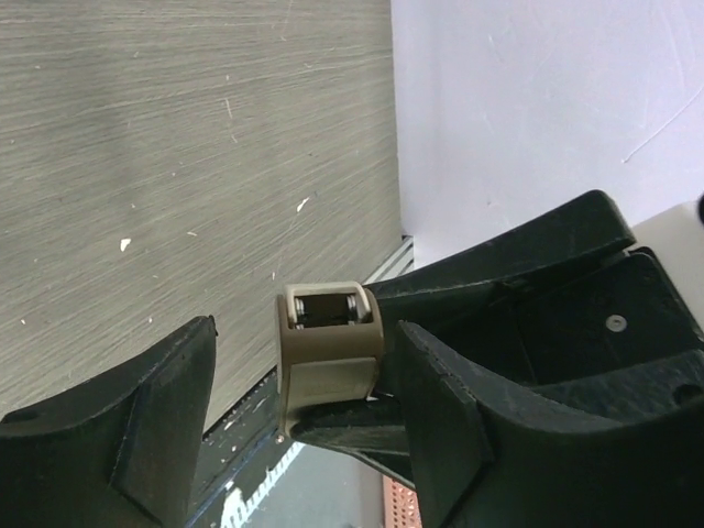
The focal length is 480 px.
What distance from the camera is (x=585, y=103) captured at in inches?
25.52

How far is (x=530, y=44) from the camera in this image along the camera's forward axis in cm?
64.5

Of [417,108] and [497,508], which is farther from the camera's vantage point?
[417,108]

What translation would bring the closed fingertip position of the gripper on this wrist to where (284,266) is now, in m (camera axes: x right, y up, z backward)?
(-0.058, 0.016, -0.355)

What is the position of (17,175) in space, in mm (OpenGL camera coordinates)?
(-188, 50, -250)

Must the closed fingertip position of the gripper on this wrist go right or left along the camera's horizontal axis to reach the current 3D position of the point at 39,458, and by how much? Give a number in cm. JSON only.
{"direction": "left", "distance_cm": 1.9}

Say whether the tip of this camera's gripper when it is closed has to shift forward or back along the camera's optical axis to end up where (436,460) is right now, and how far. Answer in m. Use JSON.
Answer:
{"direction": "back", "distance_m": 0.053}

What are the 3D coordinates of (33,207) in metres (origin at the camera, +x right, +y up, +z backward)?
(-0.185, 0.033, -0.260)

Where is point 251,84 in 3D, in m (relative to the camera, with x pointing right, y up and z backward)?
(-0.091, 0.163, -0.423)

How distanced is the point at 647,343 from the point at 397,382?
0.09m

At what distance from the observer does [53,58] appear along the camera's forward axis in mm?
262

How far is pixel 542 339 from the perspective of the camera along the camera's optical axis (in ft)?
0.58

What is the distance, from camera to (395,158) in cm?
75.2

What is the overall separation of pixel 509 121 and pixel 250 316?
47.4cm

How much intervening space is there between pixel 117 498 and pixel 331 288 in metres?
0.08

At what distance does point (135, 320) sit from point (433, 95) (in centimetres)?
55.9

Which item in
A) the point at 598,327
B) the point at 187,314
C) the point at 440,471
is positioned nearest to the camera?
the point at 440,471

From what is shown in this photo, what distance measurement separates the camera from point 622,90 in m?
0.63

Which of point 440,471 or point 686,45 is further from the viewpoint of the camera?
point 686,45

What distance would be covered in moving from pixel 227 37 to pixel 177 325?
24.1 cm

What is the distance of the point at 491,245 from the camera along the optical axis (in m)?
0.18

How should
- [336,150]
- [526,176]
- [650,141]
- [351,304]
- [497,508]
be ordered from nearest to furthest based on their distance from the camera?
[497,508] → [351,304] → [336,150] → [650,141] → [526,176]

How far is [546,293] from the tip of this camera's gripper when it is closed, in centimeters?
9.3

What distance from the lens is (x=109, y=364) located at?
1.042 ft

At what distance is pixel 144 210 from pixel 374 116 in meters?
0.41

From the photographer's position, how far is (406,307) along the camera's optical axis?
0.17 m

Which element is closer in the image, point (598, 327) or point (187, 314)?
point (598, 327)
